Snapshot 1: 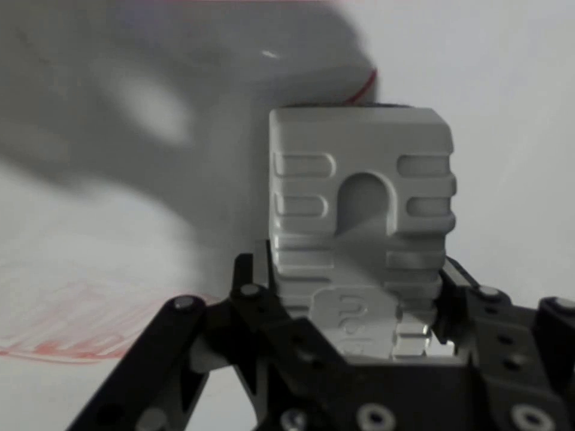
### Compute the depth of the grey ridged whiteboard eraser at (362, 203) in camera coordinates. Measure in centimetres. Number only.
13.6

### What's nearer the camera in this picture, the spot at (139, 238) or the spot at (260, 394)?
spot at (260, 394)

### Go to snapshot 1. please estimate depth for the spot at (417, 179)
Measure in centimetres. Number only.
13.3

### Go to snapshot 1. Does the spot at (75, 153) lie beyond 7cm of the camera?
Yes.

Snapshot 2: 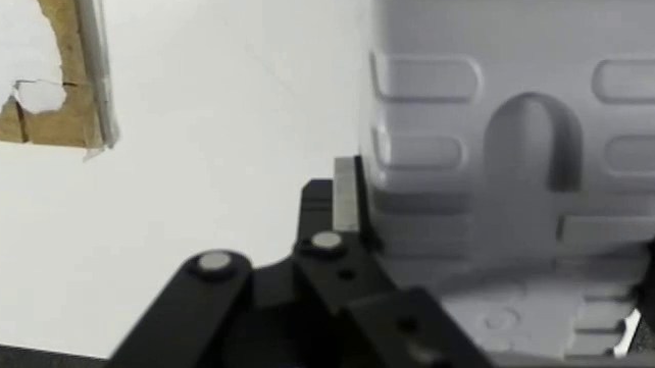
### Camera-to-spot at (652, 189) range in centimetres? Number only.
13.0

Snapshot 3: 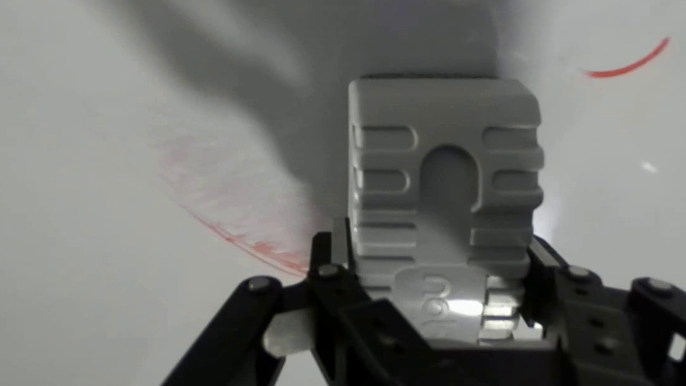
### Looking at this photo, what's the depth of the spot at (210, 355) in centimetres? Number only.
9.2

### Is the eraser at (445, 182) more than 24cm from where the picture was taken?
No.

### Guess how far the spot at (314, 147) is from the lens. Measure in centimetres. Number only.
19.3

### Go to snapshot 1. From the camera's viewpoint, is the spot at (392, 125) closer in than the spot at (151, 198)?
Yes.

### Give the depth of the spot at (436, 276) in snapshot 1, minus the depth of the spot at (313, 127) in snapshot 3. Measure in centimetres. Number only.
-4.8

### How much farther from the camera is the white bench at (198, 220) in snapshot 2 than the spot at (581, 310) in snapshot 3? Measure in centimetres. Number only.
16.9

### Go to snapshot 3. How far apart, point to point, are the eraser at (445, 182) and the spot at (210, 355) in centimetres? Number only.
7.9

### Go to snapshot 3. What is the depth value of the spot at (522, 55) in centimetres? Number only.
16.9

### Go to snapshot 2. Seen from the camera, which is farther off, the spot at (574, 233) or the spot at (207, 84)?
spot at (207, 84)

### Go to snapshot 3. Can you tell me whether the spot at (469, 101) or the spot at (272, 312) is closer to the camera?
spot at (272, 312)

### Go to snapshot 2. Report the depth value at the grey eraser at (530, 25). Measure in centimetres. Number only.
11.8

